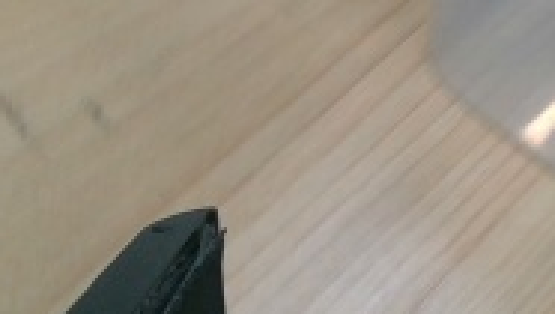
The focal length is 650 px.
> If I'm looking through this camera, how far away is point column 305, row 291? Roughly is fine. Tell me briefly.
Its depth is about 0.18 m.
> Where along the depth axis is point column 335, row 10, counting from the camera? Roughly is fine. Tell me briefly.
Depth: 0.23 m.
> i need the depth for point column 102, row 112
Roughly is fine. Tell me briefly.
Roughly 0.22 m.
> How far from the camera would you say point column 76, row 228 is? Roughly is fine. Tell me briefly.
0.20 m, roughly.
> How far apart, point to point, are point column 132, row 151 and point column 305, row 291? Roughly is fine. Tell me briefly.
Approximately 0.07 m.
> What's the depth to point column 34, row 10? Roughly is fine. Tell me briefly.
Around 0.24 m.
